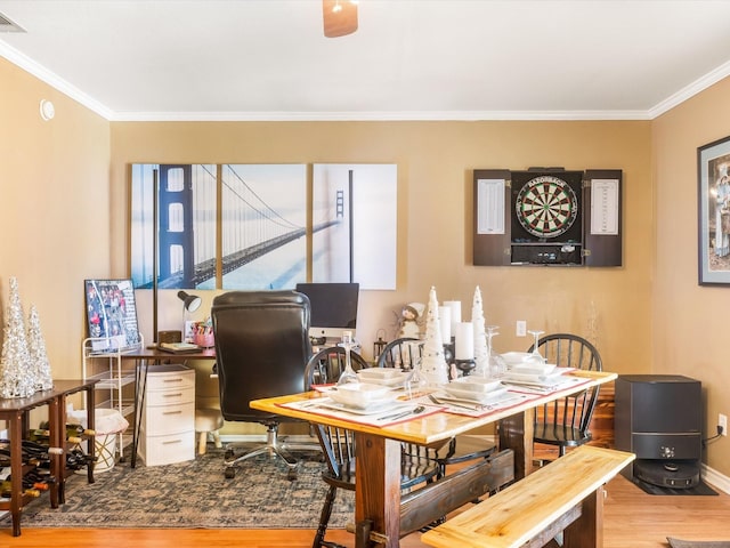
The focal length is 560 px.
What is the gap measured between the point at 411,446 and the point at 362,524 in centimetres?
89

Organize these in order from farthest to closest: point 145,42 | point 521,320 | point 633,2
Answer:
point 521,320 → point 145,42 → point 633,2

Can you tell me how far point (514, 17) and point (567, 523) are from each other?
91.0 inches

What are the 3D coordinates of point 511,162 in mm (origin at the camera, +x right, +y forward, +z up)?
(1153, 4406, 874)

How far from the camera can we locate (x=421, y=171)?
4422 millimetres

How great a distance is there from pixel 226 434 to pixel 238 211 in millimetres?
1752

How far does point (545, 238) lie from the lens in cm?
437

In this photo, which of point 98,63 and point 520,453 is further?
point 98,63

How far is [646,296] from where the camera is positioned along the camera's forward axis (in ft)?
14.3

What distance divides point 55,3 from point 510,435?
2.98 m

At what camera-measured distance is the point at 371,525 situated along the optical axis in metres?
1.88

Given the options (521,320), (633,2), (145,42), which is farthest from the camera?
(521,320)

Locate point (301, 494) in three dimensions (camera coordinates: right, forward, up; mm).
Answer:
(-371, 3283, -1293)

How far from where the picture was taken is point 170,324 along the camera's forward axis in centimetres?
442

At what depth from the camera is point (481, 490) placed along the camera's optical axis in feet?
7.84

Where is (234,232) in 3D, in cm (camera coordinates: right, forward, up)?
(-103, 441, 33)

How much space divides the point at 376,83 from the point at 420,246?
4.26ft

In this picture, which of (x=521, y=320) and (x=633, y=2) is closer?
(x=633, y=2)

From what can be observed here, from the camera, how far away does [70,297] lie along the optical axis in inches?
151

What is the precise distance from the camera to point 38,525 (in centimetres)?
285

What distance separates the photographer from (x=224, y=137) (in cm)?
445

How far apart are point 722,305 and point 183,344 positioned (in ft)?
11.6
